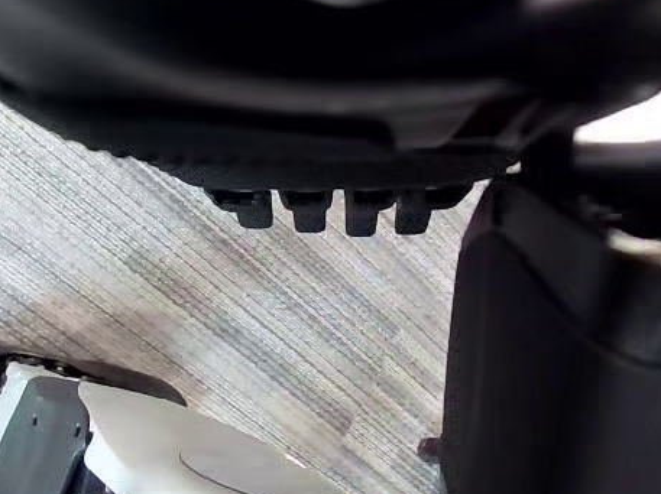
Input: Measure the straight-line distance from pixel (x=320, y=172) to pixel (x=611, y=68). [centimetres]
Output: Approx. 4.0cm
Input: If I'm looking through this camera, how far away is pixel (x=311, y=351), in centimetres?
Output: Approx. 47.6cm
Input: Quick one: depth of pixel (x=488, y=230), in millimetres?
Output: Approx. 72mm
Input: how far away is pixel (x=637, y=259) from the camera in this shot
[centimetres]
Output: Approx. 4.5cm
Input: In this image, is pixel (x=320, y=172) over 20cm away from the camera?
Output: No
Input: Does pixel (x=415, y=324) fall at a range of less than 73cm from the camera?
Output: Yes
